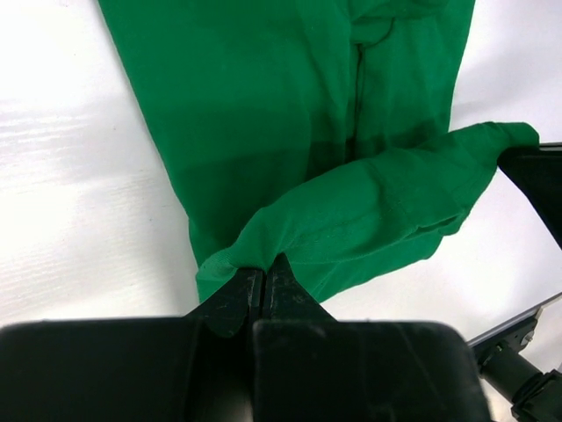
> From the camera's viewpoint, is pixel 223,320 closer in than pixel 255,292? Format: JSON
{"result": true}
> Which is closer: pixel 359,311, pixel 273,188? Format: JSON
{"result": "pixel 273,188"}
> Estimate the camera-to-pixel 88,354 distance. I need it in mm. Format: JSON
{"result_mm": 32}
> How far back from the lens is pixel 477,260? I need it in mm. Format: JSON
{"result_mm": 390}
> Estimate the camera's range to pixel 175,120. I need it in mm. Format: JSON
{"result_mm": 175}
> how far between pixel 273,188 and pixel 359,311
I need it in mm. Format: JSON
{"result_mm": 183}
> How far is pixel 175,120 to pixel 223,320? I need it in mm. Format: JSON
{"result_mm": 131}
